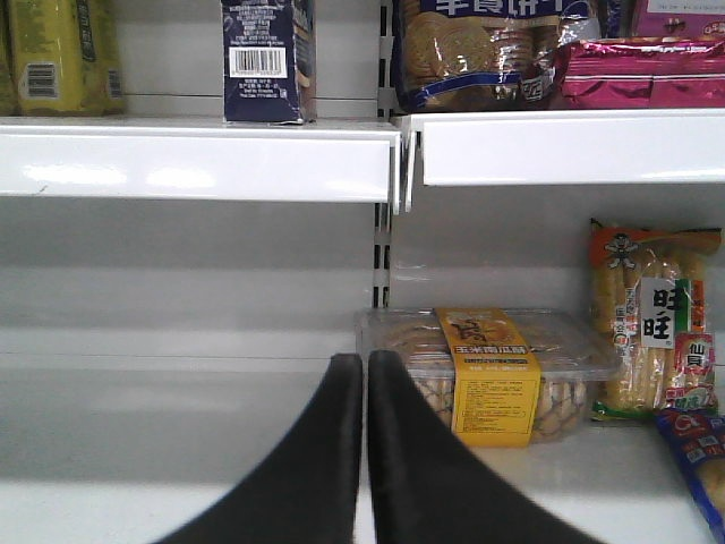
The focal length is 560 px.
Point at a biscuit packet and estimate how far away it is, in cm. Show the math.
Position in the image: (648, 272)
Edges: (650, 416), (655, 230)
Apparent size = √((655 - 650)² + (416 - 230)²) = 186 px
Real size ≈ 18.4 cm
Depth = focal length × real size / apparent size = 560 × 18.4 / 186 = 55.4 cm
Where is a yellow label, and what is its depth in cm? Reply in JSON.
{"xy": [496, 367], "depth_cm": 47.9}
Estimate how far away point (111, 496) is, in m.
0.464
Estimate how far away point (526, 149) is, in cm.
24.1
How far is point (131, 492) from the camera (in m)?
0.468
